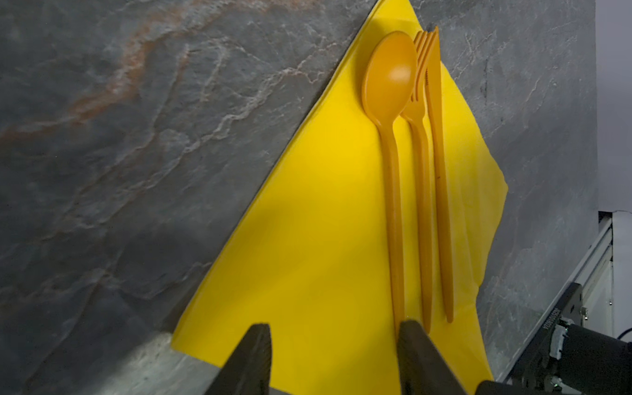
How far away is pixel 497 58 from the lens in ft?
0.824

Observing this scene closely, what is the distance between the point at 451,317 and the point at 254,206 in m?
0.171

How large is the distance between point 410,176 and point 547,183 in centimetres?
24.9

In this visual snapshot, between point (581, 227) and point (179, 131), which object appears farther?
point (581, 227)

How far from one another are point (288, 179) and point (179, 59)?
6.2 centimetres

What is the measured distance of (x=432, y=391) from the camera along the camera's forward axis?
0.067 metres

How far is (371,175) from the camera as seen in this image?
17.4 centimetres

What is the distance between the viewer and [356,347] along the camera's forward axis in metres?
0.179

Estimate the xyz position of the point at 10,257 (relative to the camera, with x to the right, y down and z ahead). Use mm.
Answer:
(-87, 15, 95)

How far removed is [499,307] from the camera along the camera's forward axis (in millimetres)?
288

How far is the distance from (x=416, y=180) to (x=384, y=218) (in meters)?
0.036

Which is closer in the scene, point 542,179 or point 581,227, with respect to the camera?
point 542,179

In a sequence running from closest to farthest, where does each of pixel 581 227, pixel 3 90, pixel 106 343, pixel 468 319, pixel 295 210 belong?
pixel 3 90 < pixel 106 343 < pixel 295 210 < pixel 468 319 < pixel 581 227

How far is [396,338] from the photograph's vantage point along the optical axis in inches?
3.30

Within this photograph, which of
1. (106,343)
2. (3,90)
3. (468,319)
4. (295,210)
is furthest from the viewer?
(468,319)

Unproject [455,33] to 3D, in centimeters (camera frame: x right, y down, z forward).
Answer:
(10.1, -11.1, 21.3)

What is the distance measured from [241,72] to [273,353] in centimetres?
11.5

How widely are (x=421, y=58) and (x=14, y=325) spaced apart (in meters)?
0.202

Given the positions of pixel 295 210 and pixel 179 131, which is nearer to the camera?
pixel 179 131

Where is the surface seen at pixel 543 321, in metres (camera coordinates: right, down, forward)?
(0.260, 0.131, 0.362)

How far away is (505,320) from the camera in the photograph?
0.975ft

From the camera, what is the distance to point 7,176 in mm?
92

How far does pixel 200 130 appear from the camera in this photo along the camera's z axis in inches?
4.73
